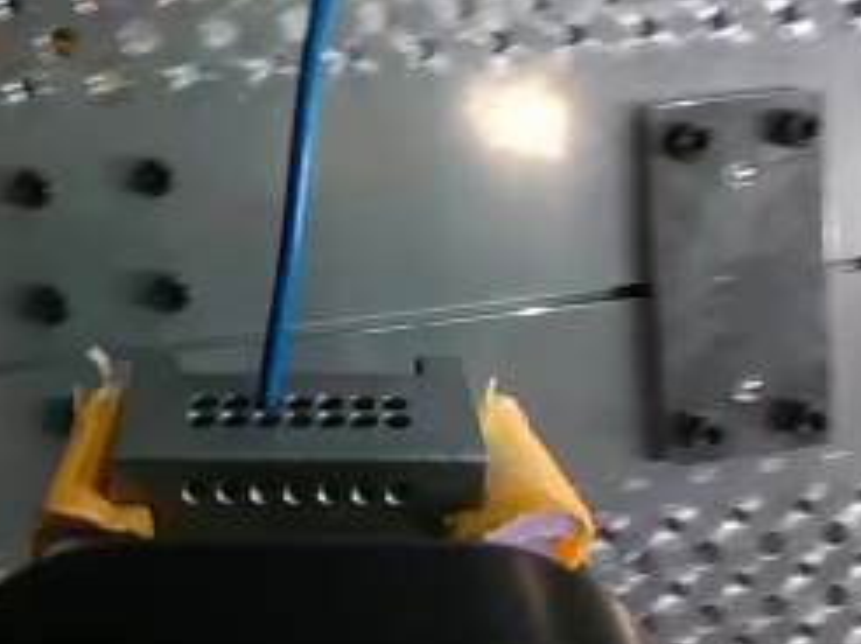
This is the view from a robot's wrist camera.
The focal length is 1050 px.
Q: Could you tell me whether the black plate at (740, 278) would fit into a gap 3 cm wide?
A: No
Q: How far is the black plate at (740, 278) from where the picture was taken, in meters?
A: Estimated at 0.287 m.
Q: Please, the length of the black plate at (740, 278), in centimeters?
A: Somewhere around 10.0 cm.
